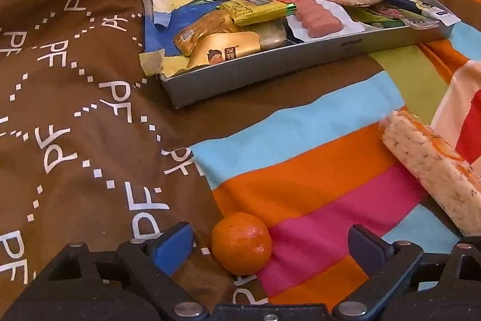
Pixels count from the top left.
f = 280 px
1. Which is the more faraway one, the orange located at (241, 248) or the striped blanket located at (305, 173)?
the striped blanket
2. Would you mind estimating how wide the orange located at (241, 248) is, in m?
0.034 m
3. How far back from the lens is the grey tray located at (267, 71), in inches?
8.9 in
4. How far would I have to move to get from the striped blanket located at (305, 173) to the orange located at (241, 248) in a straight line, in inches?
2.8 in
